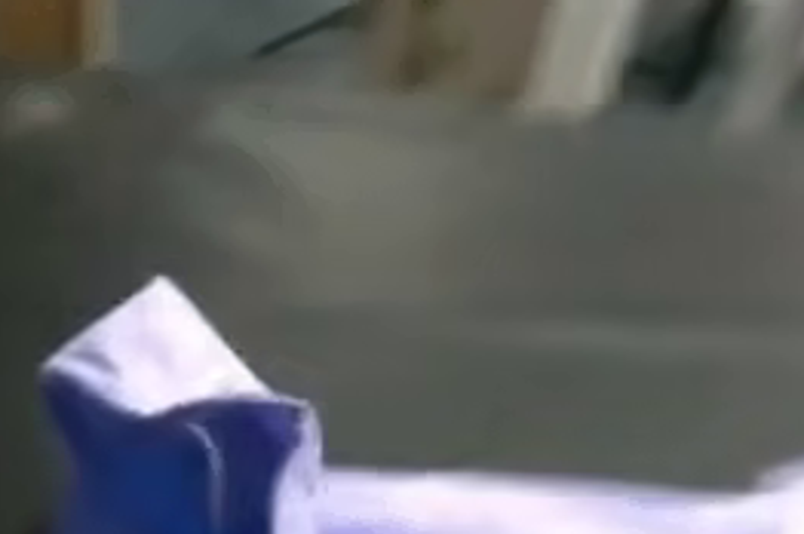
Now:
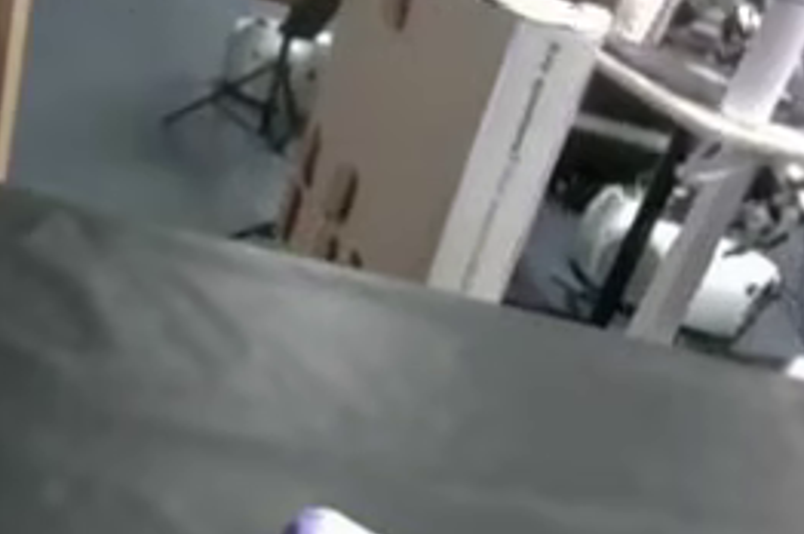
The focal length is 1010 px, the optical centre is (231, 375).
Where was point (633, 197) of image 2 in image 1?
out of view
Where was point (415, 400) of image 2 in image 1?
[618, 247]
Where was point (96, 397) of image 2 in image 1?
[330, 295]
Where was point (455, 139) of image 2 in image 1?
out of view
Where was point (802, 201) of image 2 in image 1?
out of view
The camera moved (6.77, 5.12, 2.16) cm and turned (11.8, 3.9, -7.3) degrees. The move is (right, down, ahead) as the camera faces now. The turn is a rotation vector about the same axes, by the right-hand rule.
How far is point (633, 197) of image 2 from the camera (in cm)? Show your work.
Same point in image 1: out of view, so can't triangulate
Depth ≈ 304.8 cm
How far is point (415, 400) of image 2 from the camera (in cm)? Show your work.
Same point in image 1: (618, 247)
Lens distortion: small
With the camera's turn undone = (618, 247) rotated by (-11.8, -3.9, 7.3) degrees = (541, 501)
Disparity in x = 541 - 415 = 126 px
Pixels from centre = 541 - 231 = 310 px
Depth = (focal length · move right - pixels from centre · move ahead) / disparity = (1010 · 6.77 - 310 · 2.16) / 126 = (6837.7 - 669.6) / 126 = 6168.1 / 126 = 49.0 cm
